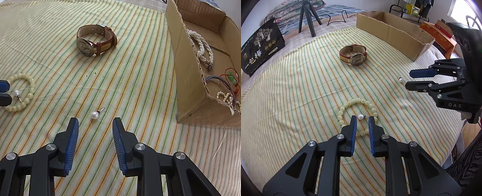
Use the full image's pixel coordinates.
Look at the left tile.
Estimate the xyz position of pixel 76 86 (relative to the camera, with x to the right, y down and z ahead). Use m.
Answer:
(-0.052, -0.013, 0.156)

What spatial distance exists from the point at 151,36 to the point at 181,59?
0.078m

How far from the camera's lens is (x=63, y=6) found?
0.251 meters

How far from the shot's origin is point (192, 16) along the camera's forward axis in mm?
242

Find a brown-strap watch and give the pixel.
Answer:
(96,43)

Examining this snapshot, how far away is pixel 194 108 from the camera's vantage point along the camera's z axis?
0.115 metres

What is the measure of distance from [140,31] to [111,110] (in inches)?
5.94

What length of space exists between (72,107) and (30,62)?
0.104m

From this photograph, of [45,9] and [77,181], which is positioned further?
[45,9]

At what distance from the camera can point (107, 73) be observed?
0.551 feet

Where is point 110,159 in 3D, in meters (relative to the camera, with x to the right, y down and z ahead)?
(-0.007, 0.060, 0.125)

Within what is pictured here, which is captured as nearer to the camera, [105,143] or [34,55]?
[105,143]

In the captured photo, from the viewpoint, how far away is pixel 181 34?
0.503ft

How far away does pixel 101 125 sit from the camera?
13.9 centimetres

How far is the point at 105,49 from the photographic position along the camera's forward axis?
0.586 feet

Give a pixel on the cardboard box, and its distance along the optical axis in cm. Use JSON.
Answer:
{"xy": [184, 63], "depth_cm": 14.5}

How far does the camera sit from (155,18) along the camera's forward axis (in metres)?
0.244

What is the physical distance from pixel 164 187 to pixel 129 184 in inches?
1.52

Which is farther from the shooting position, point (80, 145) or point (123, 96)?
point (123, 96)
